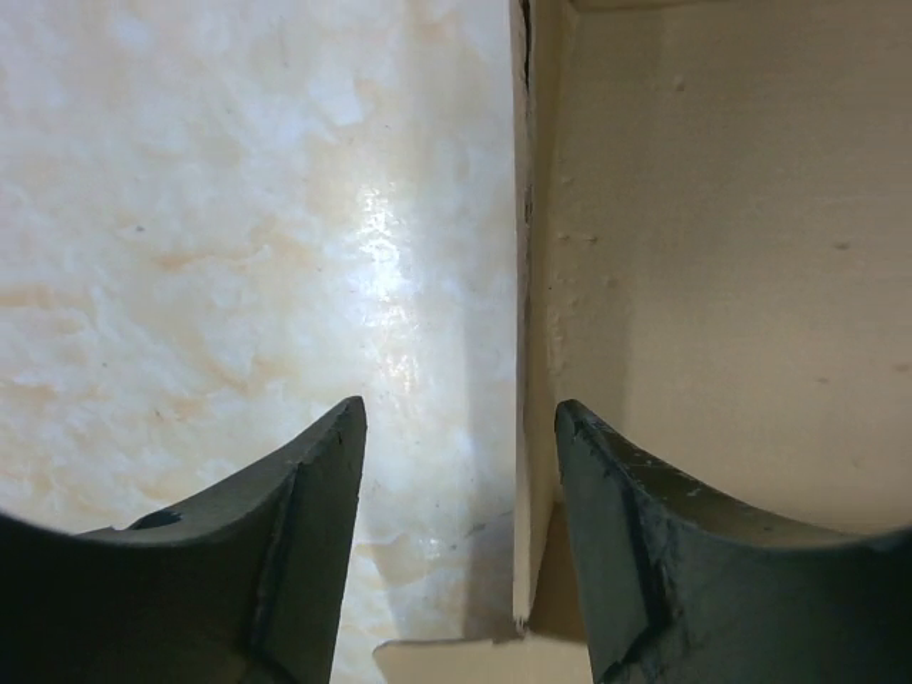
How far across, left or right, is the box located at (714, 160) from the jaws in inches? right 3.0 inches
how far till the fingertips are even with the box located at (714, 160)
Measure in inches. 2.8 inches
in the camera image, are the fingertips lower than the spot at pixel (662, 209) yes
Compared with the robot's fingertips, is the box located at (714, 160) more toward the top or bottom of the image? top
